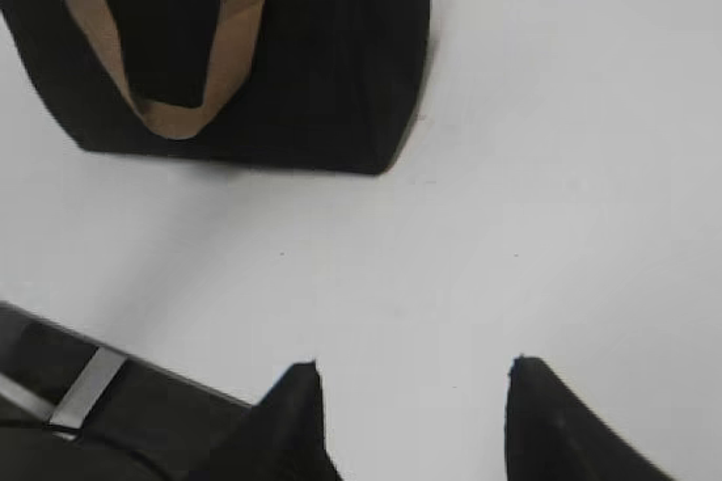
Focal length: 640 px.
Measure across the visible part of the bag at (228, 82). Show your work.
True size ≈ 26.5 cm
Endpoints: (32, 82), (423, 82)
Size in the image = 423 − 32 = 391 px
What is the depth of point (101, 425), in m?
1.18
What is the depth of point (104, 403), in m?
1.20
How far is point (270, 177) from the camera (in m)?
0.44
